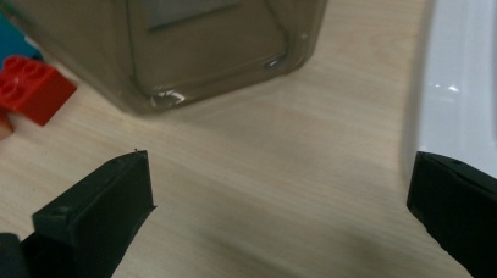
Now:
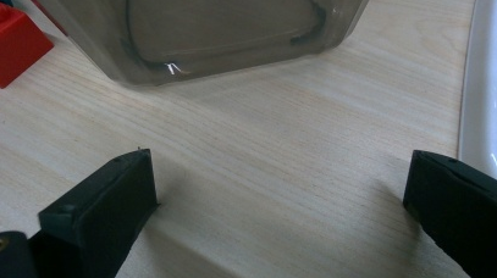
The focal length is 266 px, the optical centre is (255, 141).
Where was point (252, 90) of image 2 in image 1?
[234, 110]
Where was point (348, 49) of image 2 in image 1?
[313, 67]
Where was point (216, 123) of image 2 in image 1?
[207, 140]
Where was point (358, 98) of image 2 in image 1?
[321, 108]
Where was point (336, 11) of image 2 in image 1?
[302, 35]
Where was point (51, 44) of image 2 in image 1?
[75, 87]
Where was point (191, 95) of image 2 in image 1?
[186, 119]
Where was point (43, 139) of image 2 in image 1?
[76, 164]
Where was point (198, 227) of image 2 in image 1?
[196, 222]
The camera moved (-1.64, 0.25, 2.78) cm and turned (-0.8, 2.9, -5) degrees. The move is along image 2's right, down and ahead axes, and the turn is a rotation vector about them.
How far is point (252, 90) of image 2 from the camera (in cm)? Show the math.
Match in image 1: (234, 110)
Lens distortion: small
Corrected for the turn = (234, 110) rotated by (0.8, -2.9, 5) degrees = (223, 104)
Parallax in x = 223 - 252 = -29 px
Pixels from centre = 223 - 255 = -32 px
Depth = (focal length * move right - pixels from centre * move ahead) / parallax = (266 * (-1.64) - (-32) * 2.78) / (-29) = (-436.24 - (-88.96)) / (-29) = -347.28 / (-29) = 12.0 cm
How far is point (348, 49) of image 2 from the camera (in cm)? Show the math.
Match in image 1: (313, 67)
Lens distortion: small
Corrected for the turn = (313, 67) rotated by (0.8, -2.9, 5) degrees = (306, 68)
Parallax in x = 306 - 348 = -42 px
Pixels from centre = 306 - 255 = 51 px
Depth = (focal length * move right - pixels from centre * move ahead) / parallax = (266 * (-1.64) - 51 * 2.78) / (-42) = (-436.24 - 141.78) / (-42) = -578.02 / (-42) = 13.8 cm
